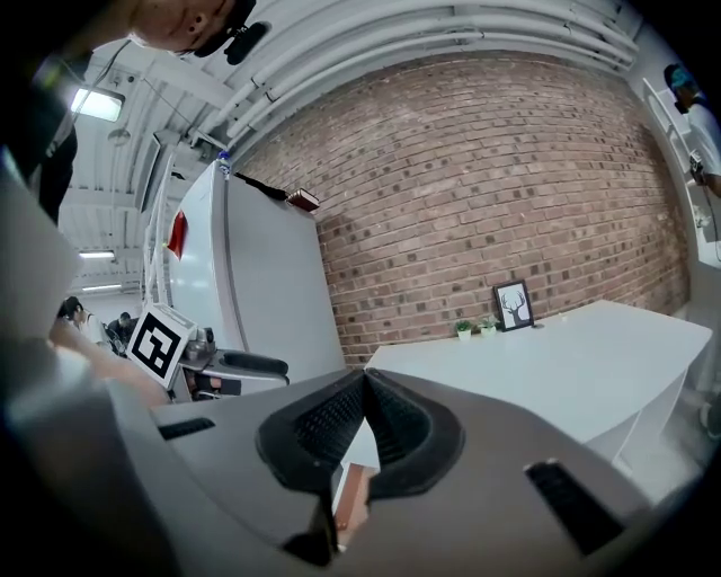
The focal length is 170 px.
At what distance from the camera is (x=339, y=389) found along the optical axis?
3.15 inches

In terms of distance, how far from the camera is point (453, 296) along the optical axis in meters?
0.716

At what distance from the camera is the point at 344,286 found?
892mm

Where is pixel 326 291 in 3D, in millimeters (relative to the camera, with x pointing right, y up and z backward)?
(-194, -15, -829)

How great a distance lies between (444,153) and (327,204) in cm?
65.6

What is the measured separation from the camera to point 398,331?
0.818m

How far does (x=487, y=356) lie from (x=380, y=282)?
0.544 meters

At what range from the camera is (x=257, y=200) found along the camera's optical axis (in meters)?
0.501

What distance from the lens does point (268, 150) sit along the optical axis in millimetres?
1035

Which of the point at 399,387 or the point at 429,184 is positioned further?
the point at 429,184

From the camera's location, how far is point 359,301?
2.853 ft

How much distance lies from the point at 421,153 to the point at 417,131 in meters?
0.151

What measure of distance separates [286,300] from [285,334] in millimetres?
118

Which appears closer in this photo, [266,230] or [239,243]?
[239,243]

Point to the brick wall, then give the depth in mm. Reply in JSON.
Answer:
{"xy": [451, 169], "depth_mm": 656}

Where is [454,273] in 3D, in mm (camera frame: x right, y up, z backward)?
(389, 66, -705)

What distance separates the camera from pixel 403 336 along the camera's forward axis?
31.91 inches

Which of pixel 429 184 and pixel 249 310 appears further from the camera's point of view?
pixel 429 184
